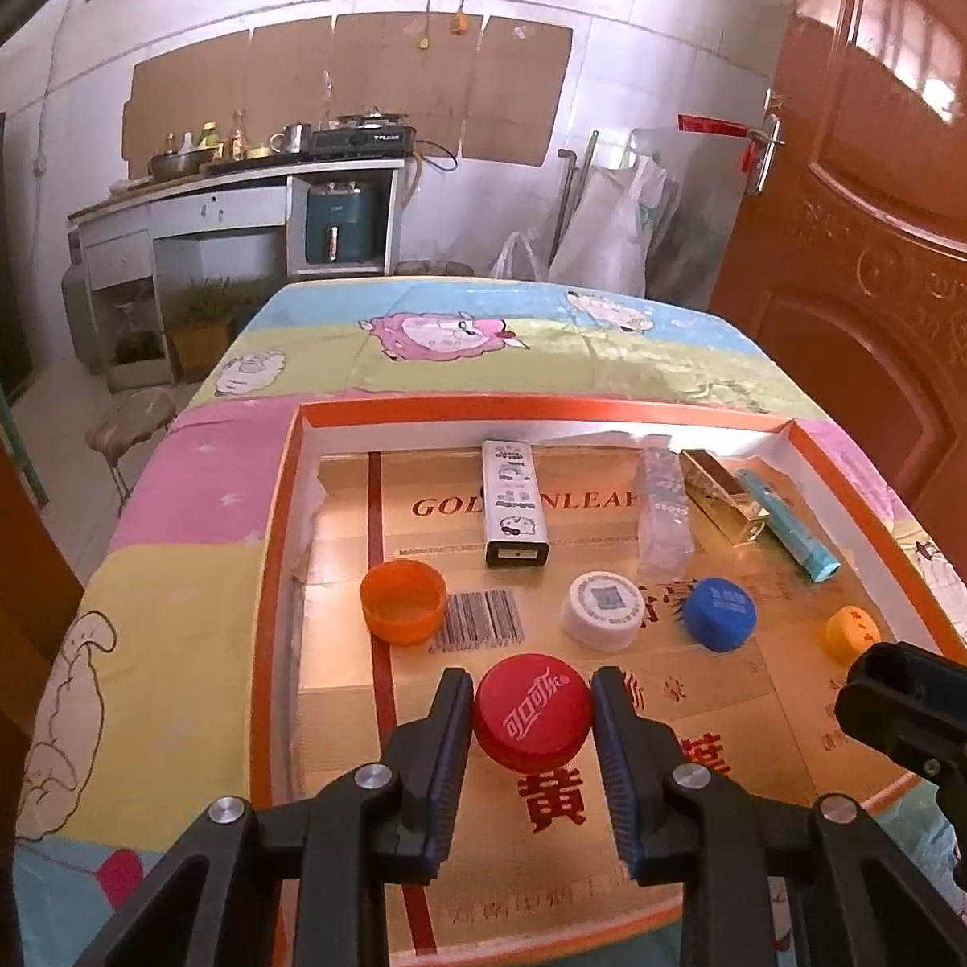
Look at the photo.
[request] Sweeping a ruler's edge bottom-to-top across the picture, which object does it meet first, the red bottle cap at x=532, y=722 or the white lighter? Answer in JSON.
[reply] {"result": "the red bottle cap"}
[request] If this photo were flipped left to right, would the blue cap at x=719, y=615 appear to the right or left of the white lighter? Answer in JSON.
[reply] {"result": "left"}
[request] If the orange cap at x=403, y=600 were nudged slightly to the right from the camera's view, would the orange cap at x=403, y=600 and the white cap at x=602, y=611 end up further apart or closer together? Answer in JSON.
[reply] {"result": "closer together"}
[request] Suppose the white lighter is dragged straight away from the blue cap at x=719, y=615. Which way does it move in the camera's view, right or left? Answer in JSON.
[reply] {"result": "left"}
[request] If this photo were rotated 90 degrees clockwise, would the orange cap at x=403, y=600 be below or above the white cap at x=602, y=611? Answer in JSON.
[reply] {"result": "above"}
